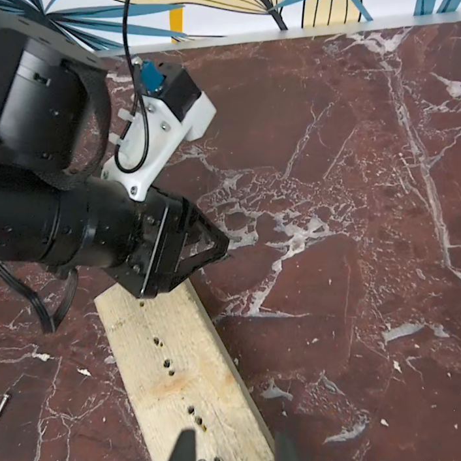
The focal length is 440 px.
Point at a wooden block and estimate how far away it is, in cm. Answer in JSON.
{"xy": [180, 377], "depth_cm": 34.6}
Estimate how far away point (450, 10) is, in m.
0.540
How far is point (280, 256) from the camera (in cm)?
41.9
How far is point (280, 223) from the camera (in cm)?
43.7
